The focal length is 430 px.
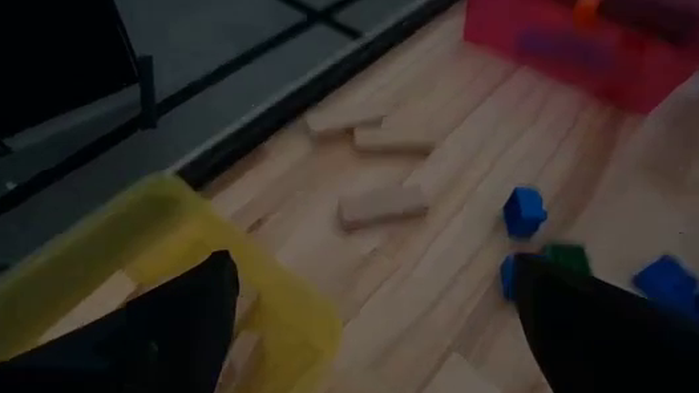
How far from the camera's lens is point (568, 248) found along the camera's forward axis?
1.139 ft

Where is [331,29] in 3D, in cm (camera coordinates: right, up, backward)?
(-8.5, 79.0, -204.2)

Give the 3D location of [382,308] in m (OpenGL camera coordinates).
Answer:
(0.025, -0.086, -0.330)

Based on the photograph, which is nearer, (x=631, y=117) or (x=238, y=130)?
(x=238, y=130)

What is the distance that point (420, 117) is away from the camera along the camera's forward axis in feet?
1.514

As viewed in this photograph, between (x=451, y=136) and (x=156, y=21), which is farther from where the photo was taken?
(x=156, y=21)

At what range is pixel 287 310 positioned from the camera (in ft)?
1.026

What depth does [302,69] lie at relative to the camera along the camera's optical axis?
184.3 cm

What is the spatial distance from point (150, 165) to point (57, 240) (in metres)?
1.303

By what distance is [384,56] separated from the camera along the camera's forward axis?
0.523m

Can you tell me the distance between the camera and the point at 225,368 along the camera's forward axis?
0.890ft

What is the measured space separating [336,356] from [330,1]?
2.193 metres

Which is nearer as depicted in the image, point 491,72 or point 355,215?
point 355,215

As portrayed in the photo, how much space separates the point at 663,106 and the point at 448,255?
0.343m

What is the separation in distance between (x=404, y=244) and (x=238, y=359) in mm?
163

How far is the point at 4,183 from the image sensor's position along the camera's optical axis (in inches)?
54.90

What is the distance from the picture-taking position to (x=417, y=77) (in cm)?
50.2
